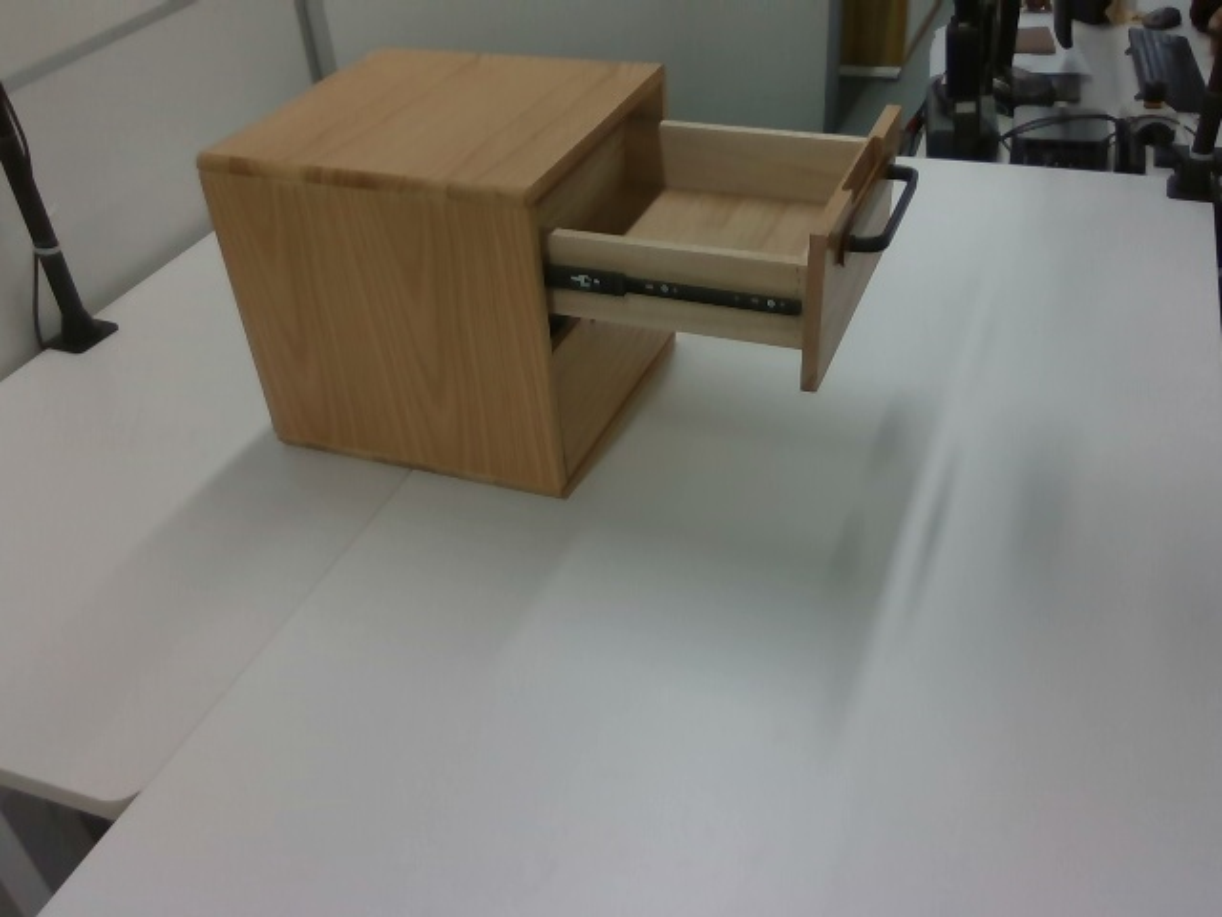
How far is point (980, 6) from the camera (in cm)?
96.3
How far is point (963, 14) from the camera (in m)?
0.962
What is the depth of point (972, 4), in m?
0.956
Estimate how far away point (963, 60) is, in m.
0.954
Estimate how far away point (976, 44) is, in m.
0.944
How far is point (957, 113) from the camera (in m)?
0.998
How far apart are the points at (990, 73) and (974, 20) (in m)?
0.115
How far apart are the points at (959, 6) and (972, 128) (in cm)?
10.1
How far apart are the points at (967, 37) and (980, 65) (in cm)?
4.3
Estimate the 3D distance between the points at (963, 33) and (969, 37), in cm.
0.6
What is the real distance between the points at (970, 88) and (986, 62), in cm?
3.5
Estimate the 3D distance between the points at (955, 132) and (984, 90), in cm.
9.4
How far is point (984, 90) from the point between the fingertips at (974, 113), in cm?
4.3
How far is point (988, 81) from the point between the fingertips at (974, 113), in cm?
4.5
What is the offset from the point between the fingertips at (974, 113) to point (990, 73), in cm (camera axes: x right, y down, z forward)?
1.9, -4.1, 1.5
